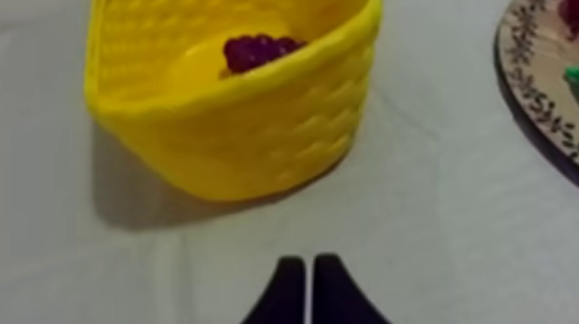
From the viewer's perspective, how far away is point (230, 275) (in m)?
0.33

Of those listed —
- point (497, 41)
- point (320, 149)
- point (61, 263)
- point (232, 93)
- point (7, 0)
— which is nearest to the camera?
point (232, 93)

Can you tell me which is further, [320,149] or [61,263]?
[61,263]

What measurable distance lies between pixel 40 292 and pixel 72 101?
21.3 centimetres

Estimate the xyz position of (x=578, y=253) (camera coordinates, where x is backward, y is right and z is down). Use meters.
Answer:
(-0.283, 0.176, 0.056)

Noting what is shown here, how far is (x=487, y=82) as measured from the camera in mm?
392

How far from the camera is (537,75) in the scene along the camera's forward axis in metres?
0.37

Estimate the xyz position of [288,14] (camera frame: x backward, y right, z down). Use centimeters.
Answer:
(-47.6, -0.1, -13.7)

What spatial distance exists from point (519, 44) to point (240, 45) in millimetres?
228

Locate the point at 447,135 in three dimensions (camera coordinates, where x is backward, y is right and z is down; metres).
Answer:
(-0.365, 0.113, -0.019)

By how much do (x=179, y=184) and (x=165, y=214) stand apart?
0.04 meters

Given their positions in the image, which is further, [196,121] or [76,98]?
[76,98]

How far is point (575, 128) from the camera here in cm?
33.2

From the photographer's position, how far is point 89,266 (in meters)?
0.36

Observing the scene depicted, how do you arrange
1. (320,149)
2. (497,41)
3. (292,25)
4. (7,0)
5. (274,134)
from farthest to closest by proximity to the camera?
1. (7,0)
2. (292,25)
3. (497,41)
4. (320,149)
5. (274,134)

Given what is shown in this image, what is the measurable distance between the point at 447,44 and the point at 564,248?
0.693ft

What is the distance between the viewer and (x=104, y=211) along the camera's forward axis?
38.9cm

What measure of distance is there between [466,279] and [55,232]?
0.30 metres

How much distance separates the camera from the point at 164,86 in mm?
459

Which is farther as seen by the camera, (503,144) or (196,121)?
(503,144)

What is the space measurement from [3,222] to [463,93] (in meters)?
0.40

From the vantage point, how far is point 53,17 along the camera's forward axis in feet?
2.06

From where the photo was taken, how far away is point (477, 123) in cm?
36.7
